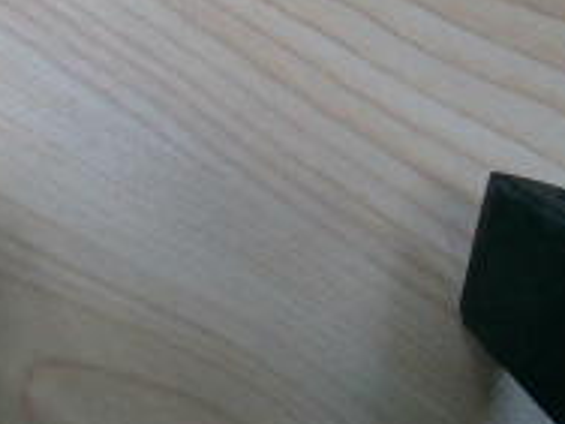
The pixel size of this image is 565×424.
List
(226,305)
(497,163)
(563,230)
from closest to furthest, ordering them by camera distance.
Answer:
1. (563,230)
2. (226,305)
3. (497,163)

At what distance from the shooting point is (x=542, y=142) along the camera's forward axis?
0.128 metres

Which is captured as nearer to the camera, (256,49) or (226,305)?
(226,305)

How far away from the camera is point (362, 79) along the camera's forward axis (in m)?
0.126

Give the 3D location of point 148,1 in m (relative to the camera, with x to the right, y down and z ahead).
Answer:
(-0.026, -0.042, 0.125)

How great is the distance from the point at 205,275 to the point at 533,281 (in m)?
0.046

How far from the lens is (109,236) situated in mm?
104

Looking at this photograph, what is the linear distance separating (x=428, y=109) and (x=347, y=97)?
15mm

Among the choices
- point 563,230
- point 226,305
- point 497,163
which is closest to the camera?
point 563,230

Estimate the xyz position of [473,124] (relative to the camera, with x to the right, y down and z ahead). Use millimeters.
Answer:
(33, -16, 127)

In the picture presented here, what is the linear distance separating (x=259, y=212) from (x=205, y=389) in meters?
0.030

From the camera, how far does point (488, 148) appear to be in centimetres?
12.5

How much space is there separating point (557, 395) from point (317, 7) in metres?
0.082

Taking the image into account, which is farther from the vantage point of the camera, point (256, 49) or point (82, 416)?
point (256, 49)

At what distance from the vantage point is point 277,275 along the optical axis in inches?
4.23

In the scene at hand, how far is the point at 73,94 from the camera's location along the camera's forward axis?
114 millimetres

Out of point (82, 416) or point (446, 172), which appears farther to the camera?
point (446, 172)

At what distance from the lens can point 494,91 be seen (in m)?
0.130

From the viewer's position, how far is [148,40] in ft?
0.399

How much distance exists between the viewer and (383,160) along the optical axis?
120 mm

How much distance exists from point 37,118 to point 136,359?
46 mm

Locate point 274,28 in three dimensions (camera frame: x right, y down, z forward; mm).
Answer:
(-2, -36, 128)
